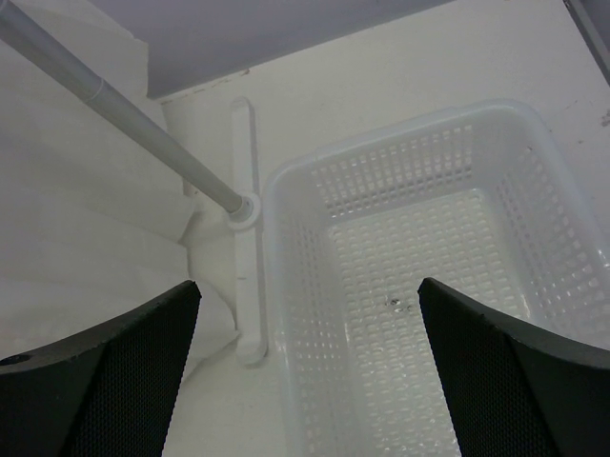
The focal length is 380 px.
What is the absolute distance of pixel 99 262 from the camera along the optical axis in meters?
0.36

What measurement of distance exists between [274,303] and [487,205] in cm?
24.9

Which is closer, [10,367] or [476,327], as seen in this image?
[10,367]

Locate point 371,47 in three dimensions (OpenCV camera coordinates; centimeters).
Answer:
(8.4, -27.0, 53.7)

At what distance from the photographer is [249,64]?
605 mm

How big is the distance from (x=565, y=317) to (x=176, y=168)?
372mm

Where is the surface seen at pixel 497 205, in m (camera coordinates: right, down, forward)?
(0.192, -0.031, 0.389)

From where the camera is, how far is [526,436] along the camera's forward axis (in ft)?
0.25

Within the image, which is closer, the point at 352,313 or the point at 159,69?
the point at 352,313

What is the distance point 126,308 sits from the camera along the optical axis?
1.193 feet

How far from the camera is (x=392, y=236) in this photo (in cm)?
42.4

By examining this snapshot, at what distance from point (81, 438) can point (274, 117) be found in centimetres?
51.4

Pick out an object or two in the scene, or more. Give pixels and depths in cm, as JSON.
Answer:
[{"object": "white basket", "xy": [400, 131], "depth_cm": 35.5}]

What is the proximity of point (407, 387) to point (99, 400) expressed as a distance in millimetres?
339

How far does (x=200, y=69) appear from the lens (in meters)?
0.62

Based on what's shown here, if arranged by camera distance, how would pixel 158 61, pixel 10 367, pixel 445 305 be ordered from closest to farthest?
pixel 10 367
pixel 445 305
pixel 158 61

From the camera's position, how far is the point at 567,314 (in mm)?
309

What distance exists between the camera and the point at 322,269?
1.357 feet
